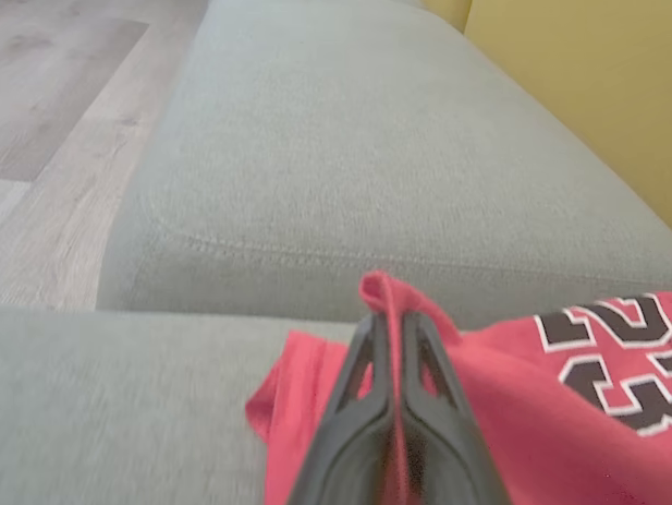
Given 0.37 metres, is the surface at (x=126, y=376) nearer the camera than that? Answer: yes
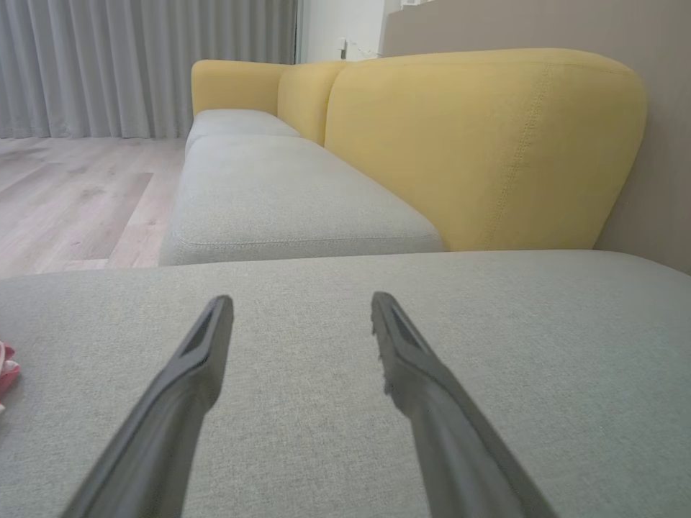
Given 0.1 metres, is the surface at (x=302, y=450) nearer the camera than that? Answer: no
